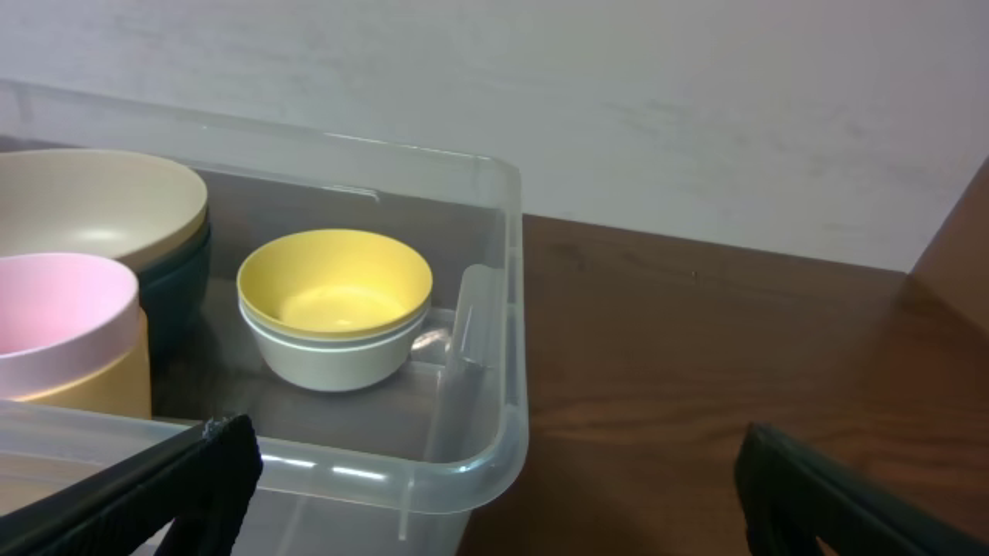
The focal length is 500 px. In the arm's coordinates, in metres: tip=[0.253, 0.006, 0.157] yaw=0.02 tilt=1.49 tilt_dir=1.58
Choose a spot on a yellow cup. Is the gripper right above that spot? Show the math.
Yellow cup: pixel (112, 391)
Where the gripper would land: below the image
Offset right in the image ≈ -0.146 m
Offset up in the image ≈ 0.086 m
Image right, in the arm's axes = (cos(yaw), sin(yaw)) = (cos(0.02), sin(0.02)) = (1.000, 0.020)
Image up, in the arm's axes = (-sin(yaw), cos(yaw)) = (-0.020, 1.000)
Move = offset right · image right + offset up · image up = -0.146 · (1.000, 0.020) + 0.086 · (-0.020, 1.000) = (-0.148, 0.083) m
Target = tip + move = (0.253, 0.006) + (-0.148, 0.083) = (0.105, 0.089) m
Length of the move = √((-0.148)² + 0.083²) = 0.170 m
Lined up (within 0.02 m)? 0.170 ≥ 0.02, so no
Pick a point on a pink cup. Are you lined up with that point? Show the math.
Pink cup: pixel (70, 317)
Where the gripper would land: below the image
Offset right in the image ≈ -0.193 m
Offset up in the image ≈ 0.129 m
Image right, in the arm's axes = (cos(yaw), sin(yaw)) = (cos(0.02), sin(0.02)) = (1.000, 0.020)
Image up, in the arm's axes = (-sin(yaw), cos(yaw)) = (-0.020, 1.000)
Move = offset right · image right + offset up · image up = -0.193 · (1.000, 0.020) + 0.129 · (-0.020, 1.000) = (-0.196, 0.125) m
Target = tip + move = (0.253, 0.006) + (-0.196, 0.125) = (0.057, 0.131) m
Length of the move = √((-0.196)² + 0.125²) = 0.232 m
Lined up (within 0.02 m)? 0.232 ≥ 0.02, so no
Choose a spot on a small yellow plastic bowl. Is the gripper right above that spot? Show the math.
Small yellow plastic bowl: pixel (334, 284)
Where the gripper would land: below the image
Offset right in the image ≈ -0.101 m
Offset up in the image ≈ 0.241 m
Image right, in the arm's axes = (cos(yaw), sin(yaw)) = (cos(0.02), sin(0.02)) = (1.000, 0.020)
Image up, in the arm's axes = (-sin(yaw), cos(yaw)) = (-0.020, 1.000)
Move = offset right · image right + offset up · image up = -0.101 · (1.000, 0.020) + 0.241 · (-0.020, 1.000) = (-0.106, 0.239) m
Target = tip + move = (0.253, 0.006) + (-0.106, 0.239) = (0.147, 0.245) m
Length of the move = √((-0.106)² + 0.239²) = 0.261 m
Lined up (within 0.02 m)? 0.261 ≥ 0.02, so no
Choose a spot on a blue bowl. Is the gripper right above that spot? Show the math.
Blue bowl: pixel (173, 294)
Where the gripper would land: below the image
Offset right in the image ≈ -0.174 m
Offset up in the image ≈ 0.178 m
Image right, in the arm's axes = (cos(yaw), sin(yaw)) = (cos(0.02), sin(0.02)) = (1.000, 0.020)
Image up, in the arm's axes = (-sin(yaw), cos(yaw)) = (-0.020, 1.000)
Move = offset right · image right + offset up · image up = -0.174 · (1.000, 0.020) + 0.178 · (-0.020, 1.000) = (-0.178, 0.175) m
Target = tip + move = (0.253, 0.006) + (-0.178, 0.175) = (0.075, 0.181) m
Length of the move = √((-0.178)² + 0.175²) = 0.250 m
Lined up (within 0.02 m)? 0.250 ≥ 0.02, so no
